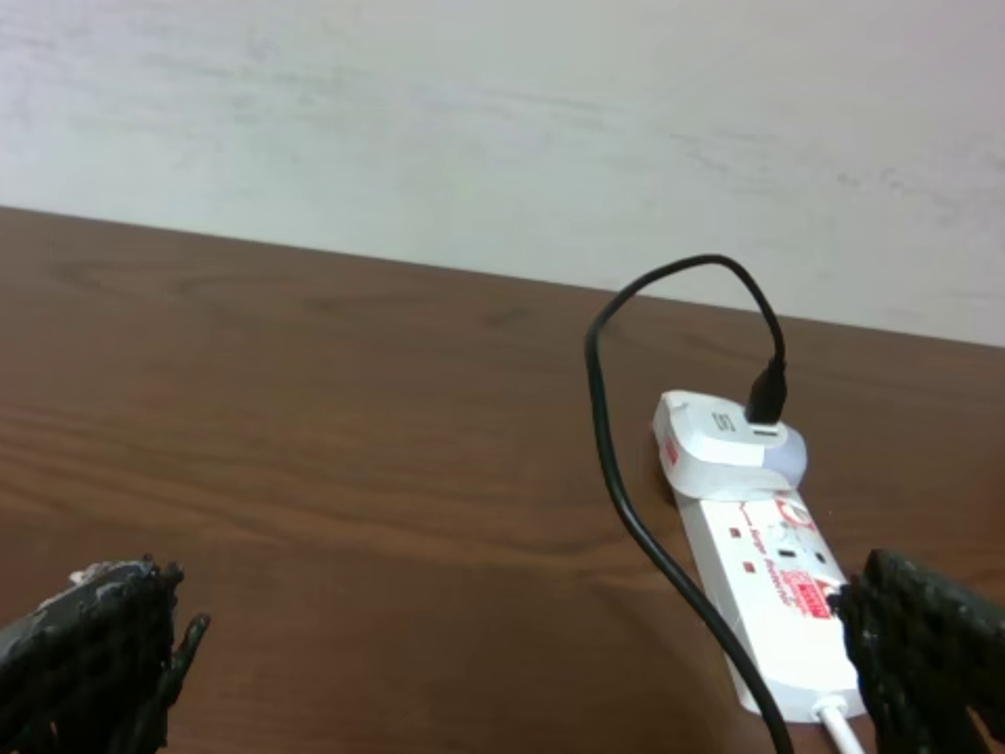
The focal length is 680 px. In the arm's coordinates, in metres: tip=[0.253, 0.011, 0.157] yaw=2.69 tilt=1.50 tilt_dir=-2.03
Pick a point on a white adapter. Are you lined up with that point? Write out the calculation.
White adapter: pixel (733, 461)
Spot straight below the gripper: below the picture
Offset right in the picture ≈ 0.130 m
Offset up in the picture ≈ 0.206 m
Picture right, in the arm's axes = (cos(yaw), sin(yaw)) = (cos(2.69), sin(2.69)) = (-0.900, 0.436)
Picture up, in the arm's axes = (-sin(yaw), cos(yaw)) = (-0.436, -0.900)
Move = offset right * picture right + offset up * picture up = 0.130 * (-0.900, 0.436) + 0.206 * (-0.436, -0.900) = (-0.207, -0.129) m
New position = tip + move = (0.253, 0.011) + (-0.207, -0.129) = (0.046, -0.118) m
Length of the move = sqrt((-0.207)^2 + (-0.129)^2) = 0.244 m
Lined up (within 0.02 m)? 0.244 >= 0.02, so no
